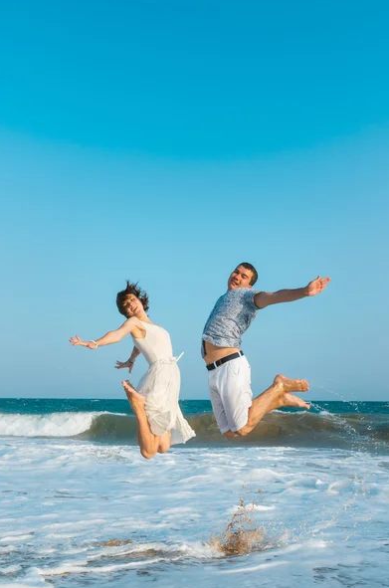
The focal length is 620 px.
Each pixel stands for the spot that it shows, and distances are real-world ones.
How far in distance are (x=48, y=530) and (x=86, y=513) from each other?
3.15 feet

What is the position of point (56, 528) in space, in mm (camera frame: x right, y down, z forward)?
(-1508, 2562, 6787)

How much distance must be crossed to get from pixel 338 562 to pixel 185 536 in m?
1.69

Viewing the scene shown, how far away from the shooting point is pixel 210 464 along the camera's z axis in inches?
473

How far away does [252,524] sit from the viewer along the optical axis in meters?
6.96

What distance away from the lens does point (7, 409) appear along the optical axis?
44.3 meters

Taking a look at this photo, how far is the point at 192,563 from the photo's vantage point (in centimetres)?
545

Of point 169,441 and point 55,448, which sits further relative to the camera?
point 55,448

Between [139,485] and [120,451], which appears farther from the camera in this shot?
[120,451]

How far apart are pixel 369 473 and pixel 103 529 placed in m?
5.95

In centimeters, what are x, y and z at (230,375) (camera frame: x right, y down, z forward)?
(35, 79, 599)

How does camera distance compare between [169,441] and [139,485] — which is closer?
[169,441]

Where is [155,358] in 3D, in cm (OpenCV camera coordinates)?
(-42, 69, 666)

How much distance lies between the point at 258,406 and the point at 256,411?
5 cm

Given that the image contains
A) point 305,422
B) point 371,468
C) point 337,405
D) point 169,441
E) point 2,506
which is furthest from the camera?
point 337,405

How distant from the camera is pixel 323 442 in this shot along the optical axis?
17.4m

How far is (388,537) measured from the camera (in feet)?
21.1

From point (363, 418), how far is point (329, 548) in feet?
64.7

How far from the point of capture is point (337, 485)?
9752 millimetres

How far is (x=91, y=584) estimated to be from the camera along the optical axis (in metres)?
4.81

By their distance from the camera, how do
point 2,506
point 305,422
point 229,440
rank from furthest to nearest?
point 305,422, point 229,440, point 2,506

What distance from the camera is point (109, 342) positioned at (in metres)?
5.91

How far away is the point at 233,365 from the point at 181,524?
225cm
